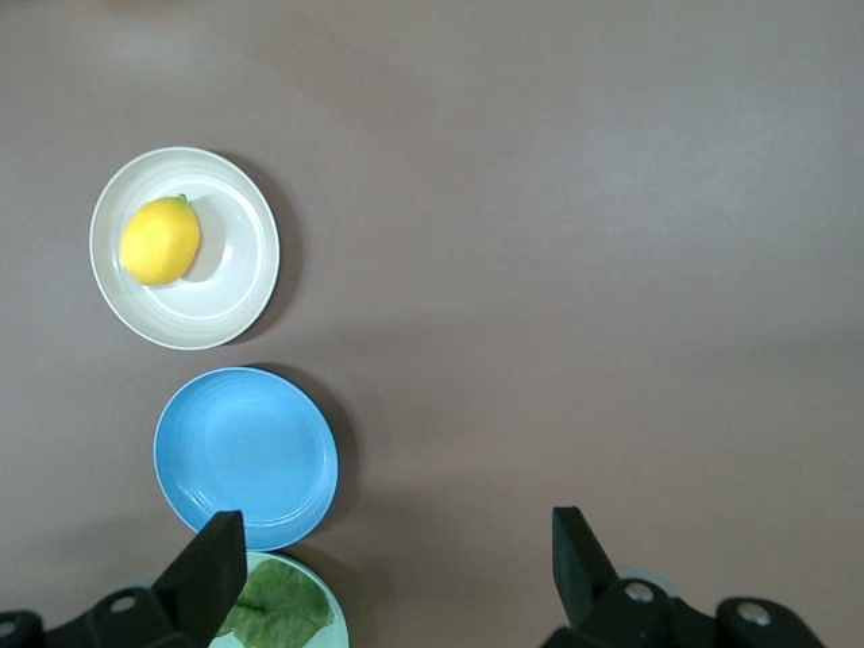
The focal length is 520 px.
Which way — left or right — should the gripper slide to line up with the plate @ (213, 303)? Left
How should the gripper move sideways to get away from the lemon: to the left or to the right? Right
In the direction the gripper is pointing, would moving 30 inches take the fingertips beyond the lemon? Yes
